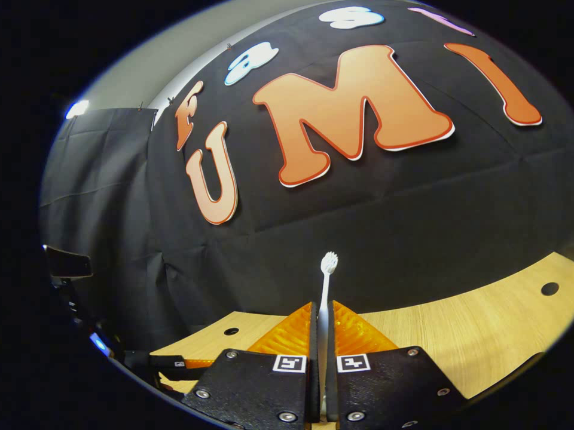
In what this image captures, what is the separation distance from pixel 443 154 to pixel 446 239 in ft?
0.572

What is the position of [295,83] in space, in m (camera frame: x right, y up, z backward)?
(0.002, 0.336, -0.338)

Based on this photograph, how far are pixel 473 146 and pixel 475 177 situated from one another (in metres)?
0.065

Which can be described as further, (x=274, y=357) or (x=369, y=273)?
(x=369, y=273)

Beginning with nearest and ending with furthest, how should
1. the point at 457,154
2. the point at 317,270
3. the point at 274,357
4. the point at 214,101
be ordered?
the point at 274,357, the point at 457,154, the point at 317,270, the point at 214,101

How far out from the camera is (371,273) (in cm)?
34.2

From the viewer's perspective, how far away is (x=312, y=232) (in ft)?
1.274

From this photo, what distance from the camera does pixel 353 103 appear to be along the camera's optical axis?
11.24 inches

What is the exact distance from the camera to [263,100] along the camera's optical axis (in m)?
0.386

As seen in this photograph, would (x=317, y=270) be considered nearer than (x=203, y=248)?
Yes

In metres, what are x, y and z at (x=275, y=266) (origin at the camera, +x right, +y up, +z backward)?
(-0.032, -0.144, -0.457)

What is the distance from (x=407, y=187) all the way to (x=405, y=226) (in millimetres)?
78

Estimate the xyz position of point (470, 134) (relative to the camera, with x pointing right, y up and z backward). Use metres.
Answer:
(0.306, 0.169, -0.186)

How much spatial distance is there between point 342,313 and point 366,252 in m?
0.258

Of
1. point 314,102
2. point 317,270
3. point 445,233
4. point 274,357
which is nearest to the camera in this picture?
point 274,357

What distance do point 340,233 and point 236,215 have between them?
27.3 cm

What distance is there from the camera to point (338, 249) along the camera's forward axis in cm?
36.8

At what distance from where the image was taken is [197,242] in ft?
1.966

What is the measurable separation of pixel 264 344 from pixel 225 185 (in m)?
0.470

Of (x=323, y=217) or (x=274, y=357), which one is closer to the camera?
(x=274, y=357)

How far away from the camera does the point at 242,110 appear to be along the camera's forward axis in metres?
0.437

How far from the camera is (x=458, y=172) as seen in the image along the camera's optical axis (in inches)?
8.61

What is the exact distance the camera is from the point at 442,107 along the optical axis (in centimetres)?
20.0
